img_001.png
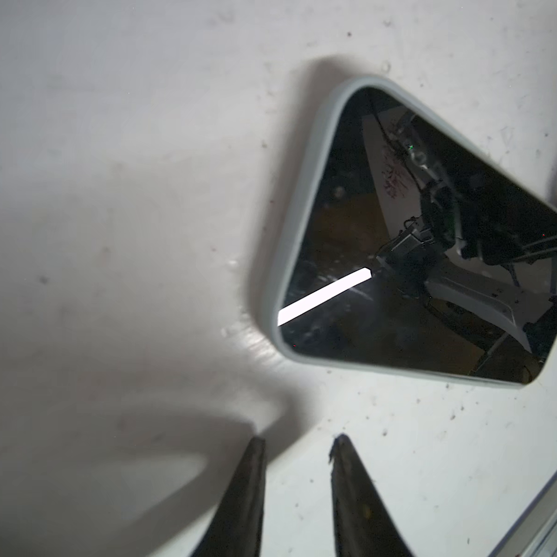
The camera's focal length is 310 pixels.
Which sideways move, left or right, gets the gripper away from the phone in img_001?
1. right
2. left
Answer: 2
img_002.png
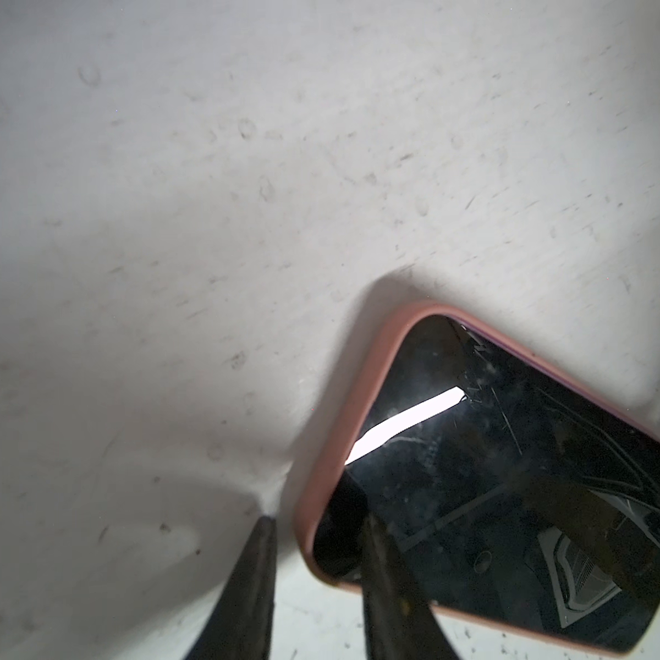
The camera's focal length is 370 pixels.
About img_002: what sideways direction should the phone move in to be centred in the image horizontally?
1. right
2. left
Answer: 2
